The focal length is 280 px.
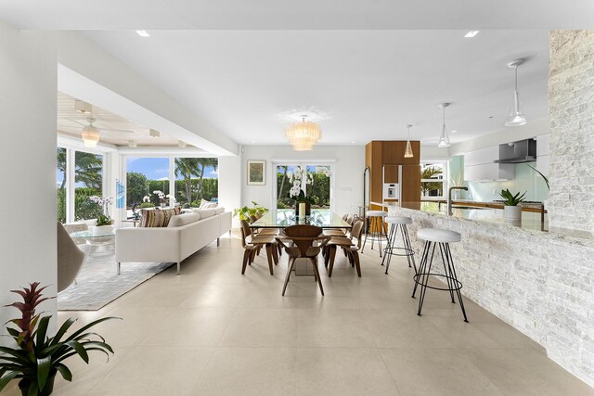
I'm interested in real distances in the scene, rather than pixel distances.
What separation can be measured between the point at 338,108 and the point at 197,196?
5.59 metres

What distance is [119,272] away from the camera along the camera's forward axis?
386cm

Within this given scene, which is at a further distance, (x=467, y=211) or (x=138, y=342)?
(x=467, y=211)

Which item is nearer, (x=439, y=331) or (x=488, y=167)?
(x=439, y=331)

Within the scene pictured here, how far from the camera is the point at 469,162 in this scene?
287 inches

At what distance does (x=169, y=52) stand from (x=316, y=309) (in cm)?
289

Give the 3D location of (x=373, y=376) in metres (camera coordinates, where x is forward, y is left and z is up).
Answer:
(1.78, -0.48, -1.13)

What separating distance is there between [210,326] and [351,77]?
3.02 meters

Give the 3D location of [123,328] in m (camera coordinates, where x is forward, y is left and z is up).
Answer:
(2.39, 1.46, -1.10)

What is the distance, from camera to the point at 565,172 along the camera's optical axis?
2.00 metres

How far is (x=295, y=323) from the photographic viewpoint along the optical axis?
2479mm

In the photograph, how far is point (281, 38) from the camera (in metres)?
2.49

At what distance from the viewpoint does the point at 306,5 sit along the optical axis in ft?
4.83

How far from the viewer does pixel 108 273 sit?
3.92 m

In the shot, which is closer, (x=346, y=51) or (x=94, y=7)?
(x=94, y=7)

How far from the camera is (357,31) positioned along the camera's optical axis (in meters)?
2.38

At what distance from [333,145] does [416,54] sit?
536 centimetres

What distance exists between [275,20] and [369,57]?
154 cm

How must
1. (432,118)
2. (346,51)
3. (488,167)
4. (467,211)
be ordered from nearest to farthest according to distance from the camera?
(346,51), (467,211), (432,118), (488,167)

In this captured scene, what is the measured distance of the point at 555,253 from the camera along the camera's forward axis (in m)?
1.97

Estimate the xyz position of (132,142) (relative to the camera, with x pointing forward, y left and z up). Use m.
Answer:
(7.39, 4.29, 1.45)

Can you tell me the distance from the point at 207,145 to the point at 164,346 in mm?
4733

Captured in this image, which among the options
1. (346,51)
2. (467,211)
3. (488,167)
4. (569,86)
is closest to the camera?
(569,86)
